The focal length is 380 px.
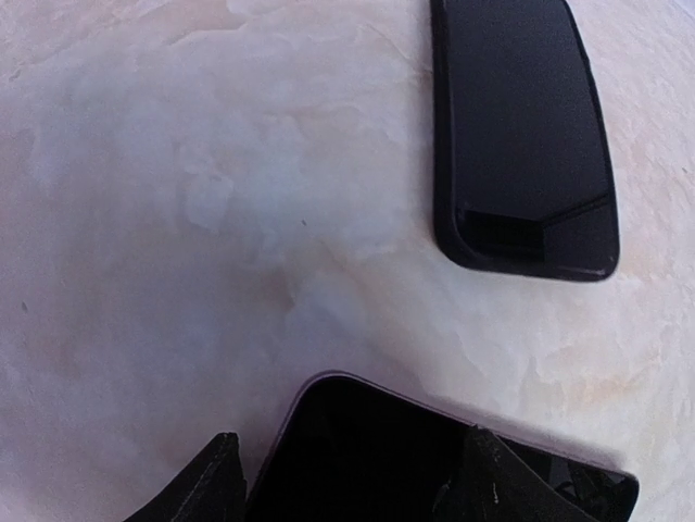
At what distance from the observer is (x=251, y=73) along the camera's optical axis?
4.45 inches

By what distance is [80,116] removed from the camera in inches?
3.97

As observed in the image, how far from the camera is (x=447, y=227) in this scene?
109 millimetres

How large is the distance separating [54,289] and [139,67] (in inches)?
3.08

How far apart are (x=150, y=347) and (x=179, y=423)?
0.02 metres

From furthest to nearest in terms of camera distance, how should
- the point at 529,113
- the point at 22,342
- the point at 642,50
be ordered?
the point at 642,50 > the point at 529,113 > the point at 22,342

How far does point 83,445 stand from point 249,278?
74 mm

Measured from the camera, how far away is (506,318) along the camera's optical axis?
0.12 meters

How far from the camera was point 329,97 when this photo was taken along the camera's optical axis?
116mm

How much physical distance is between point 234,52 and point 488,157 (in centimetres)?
9.0

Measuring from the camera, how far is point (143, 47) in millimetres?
108

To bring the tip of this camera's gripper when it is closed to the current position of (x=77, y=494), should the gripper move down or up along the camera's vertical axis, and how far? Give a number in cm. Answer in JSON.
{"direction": "down", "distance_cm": 2.2}

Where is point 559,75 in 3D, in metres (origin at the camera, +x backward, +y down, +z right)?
(-0.122, -0.073, 0.082)

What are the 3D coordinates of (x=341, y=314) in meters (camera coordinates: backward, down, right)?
(-0.106, 0.015, -0.002)

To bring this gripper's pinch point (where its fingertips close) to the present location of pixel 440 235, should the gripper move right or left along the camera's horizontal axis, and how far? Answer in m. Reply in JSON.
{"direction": "right", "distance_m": 0.026}

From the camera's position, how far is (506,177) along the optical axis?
0.362ft

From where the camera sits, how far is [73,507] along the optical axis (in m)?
0.08

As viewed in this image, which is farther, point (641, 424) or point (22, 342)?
point (641, 424)

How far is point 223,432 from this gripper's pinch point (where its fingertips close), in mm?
36

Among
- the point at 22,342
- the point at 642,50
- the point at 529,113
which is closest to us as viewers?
the point at 22,342

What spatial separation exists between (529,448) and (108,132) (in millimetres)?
173

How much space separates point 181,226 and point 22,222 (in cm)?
5.9

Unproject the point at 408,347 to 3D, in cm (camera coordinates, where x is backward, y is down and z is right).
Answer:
(-10.8, 2.5, 1.7)

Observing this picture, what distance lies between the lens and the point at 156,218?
0.332ft

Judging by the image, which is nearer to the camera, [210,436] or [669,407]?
[210,436]

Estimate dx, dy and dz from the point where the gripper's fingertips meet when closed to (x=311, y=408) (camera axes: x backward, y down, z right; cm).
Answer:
(-0.2, -1.2, -1.1)

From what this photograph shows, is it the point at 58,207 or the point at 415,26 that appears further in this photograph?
the point at 415,26
